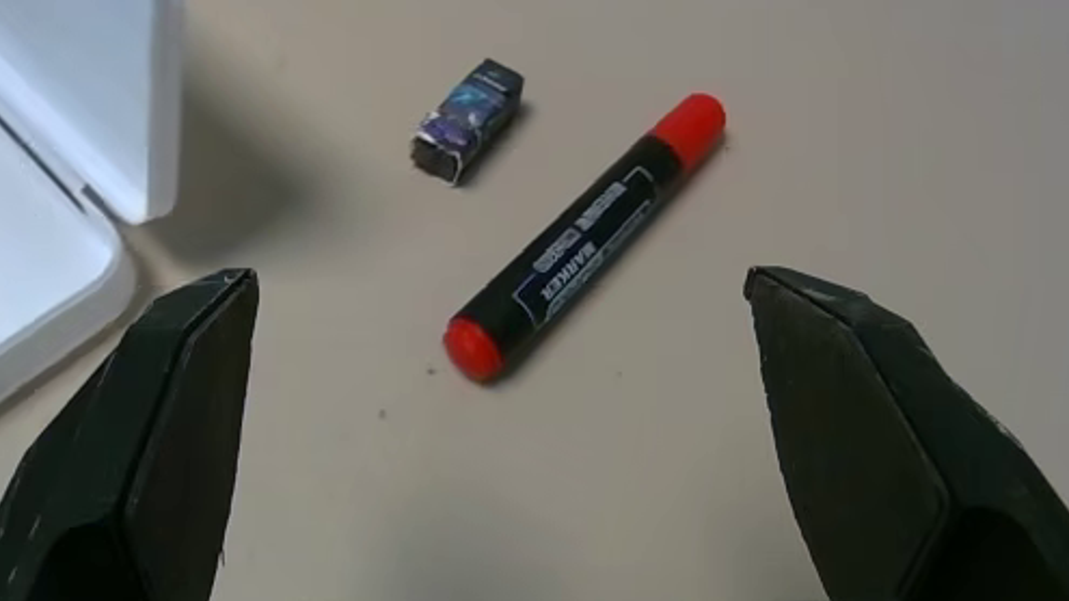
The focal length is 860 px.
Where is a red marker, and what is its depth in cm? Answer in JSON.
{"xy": [499, 325], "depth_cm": 22.2}
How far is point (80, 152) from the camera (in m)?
0.230
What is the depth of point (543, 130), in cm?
28.7
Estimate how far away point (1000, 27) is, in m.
0.330
